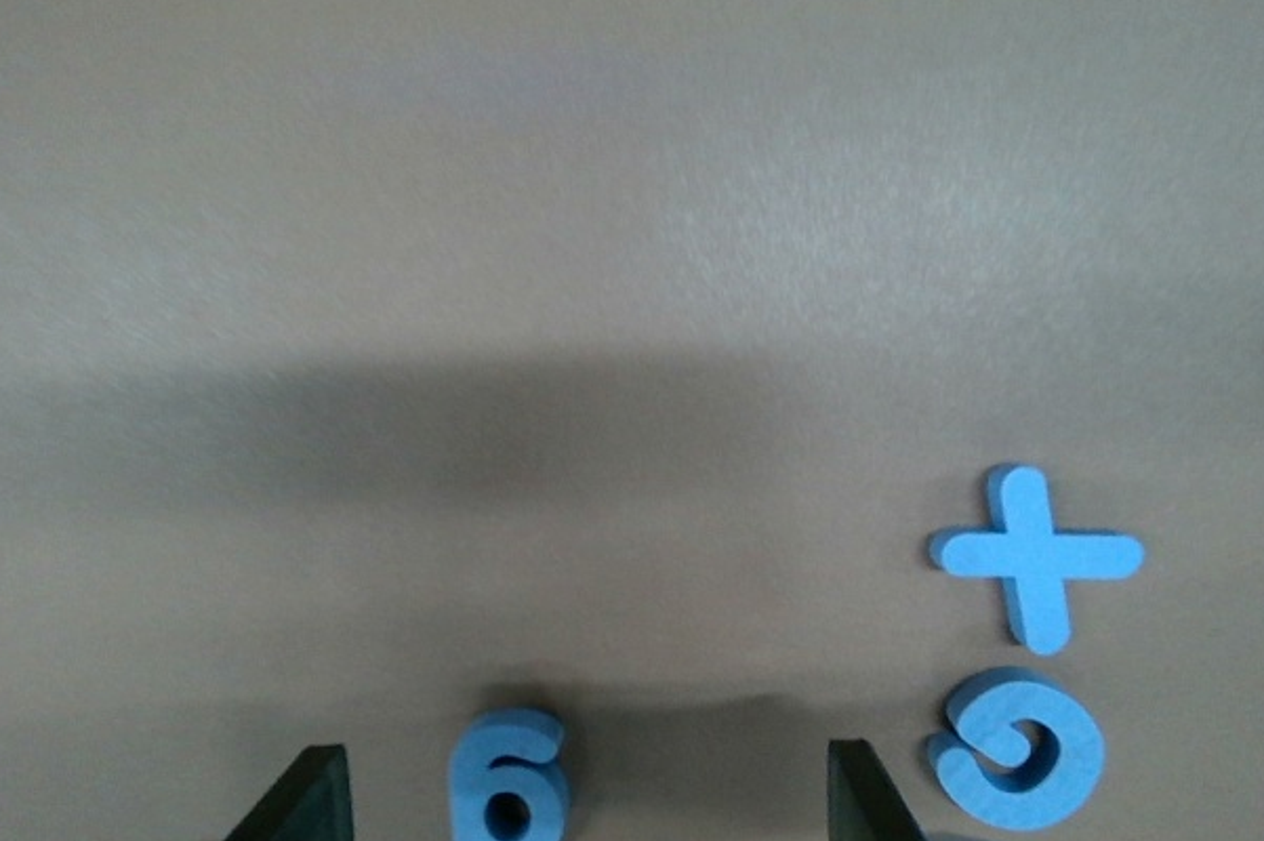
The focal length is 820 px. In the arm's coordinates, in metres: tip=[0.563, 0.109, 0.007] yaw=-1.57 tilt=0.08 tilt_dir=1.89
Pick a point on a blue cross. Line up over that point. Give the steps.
Blue cross: at (1021, 551)
Spot straight below the gripper: (595, 736)
Gap right in the image ~ 0.084 m
Gap up in the image ~ 0.042 m
Image right, in the arm's axes = (cos(yaw), sin(yaw)) = (cos(-1.57), sin(-1.57)) = (0.001, -1.000)
Image up, in the arm's axes = (-sin(yaw), cos(yaw)) = (1.000, 0.001)
Move = gap right * image right + gap up * image up = 0.084 * (0.001, -1.000) + 0.042 * (1.000, 0.001) = (0.042, -0.084) m
Goal = tip + move = (0.563, 0.109) + (0.042, -0.084) = (0.605, 0.025) m
Distance to move = sqrt(0.042**2 + (-0.084)**2) = 0.094 m
Lined up before the move (within 0.02 m)? 0.094 >= 0.02, so no
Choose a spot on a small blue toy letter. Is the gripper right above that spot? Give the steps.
Small blue toy letter: at (505, 781)
Spot straight below the gripper: (595, 736)
Gap right in the image ~ -0.017 m
Gap up in the image ~ -0.005 m
Image right, in the arm's axes = (cos(yaw), sin(yaw)) = (cos(-1.57), sin(-1.57)) = (0.001, -1.000)
Image up, in the arm's axes = (-sin(yaw), cos(yaw)) = (1.000, 0.001)
Move = gap right * image right + gap up * image up = -0.017 * (0.001, -1.000) + (-0.005) * (1.000, 0.001) = (-0.005, 0.017) m
Goal = tip + move = (0.563, 0.109) + (-0.005, 0.017) = (0.558, 0.126) m
Distance to move = sqrt((-0.005)**2 + 0.017**2) = 0.018 m
Lined up (within 0.02 m)? 0.018 < 0.02, so yes
